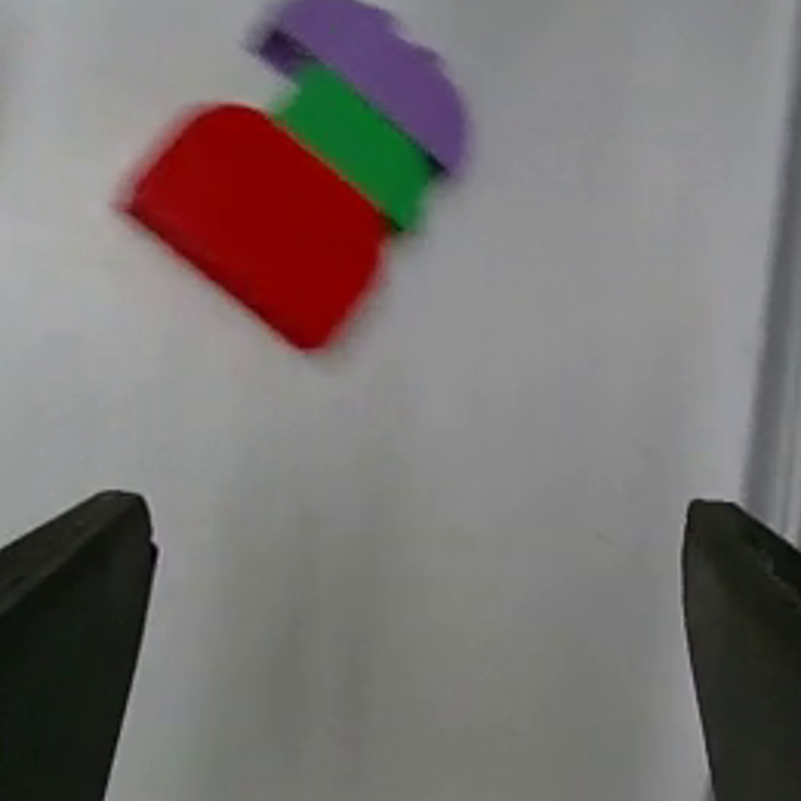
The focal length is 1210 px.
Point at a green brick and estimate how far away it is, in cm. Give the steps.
Pixel: (325, 115)
Edge pixels: (297, 88), (423, 201)
Size in pixels = √((423 − 297)² + (201 − 88)²) = 169 px
Physical size ≈ 4.3 cm
Distance = focal length × physical size ÷ size in pixels = 1210 × 4.3 ÷ 169 = 30.8 cm
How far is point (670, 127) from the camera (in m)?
0.37
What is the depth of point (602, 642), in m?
0.36
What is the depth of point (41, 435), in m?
0.31
